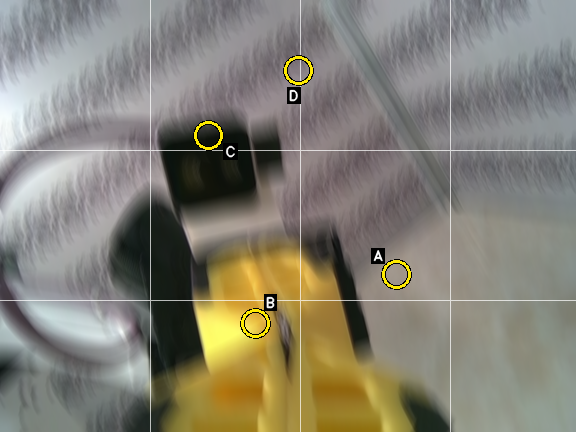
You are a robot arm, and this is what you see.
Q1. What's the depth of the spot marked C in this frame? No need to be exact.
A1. 16 centimeters or so.

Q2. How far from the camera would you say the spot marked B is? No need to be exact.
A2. It's about 10 centimeters away.

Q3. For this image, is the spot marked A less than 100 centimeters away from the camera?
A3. Yes

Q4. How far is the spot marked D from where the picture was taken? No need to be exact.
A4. Approximately 73 centimeters.

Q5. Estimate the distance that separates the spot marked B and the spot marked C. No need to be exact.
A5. Approximately 10 centimeters.

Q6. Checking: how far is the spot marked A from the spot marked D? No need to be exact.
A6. Looks like 46 centimeters.

